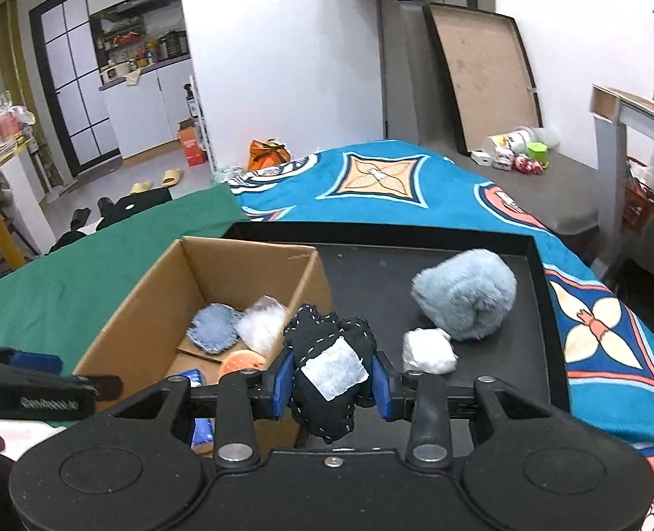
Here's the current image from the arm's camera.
Q1. In terms of depth, which comes first from the camera: the black stitched soft toy near (329, 366) or the fluffy blue ball near (466, 296)?
A1. black stitched soft toy

Q2. How far apart are pixel (340, 333) and the black tray near (541, 296) in real space, point to point, in millimeters? Just the number.
A2. 263

Q3. Can you measure the cardboard box near (142, 304) to the black stitched soft toy near (329, 366), in millimeters? Just the number.
A3. 203

Q4. Checking: how far is the black tray near (541, 296) from my camera right now, in millimeters? Just the number.
A4. 283

Q5. Straight-line distance, the white wad near (428, 351) to the fluffy blue ball near (466, 296), in millimeters? Just the number.
A5. 53

Q6. Find the distance between the cardboard box near (142, 304) and the camera. Answer in millimeters. Just the number.
A6. 248

Q7. Looking at this photo, is pixel (125, 292) or the white wad near (428, 351) farther from where the picture was taken?
A7. pixel (125, 292)

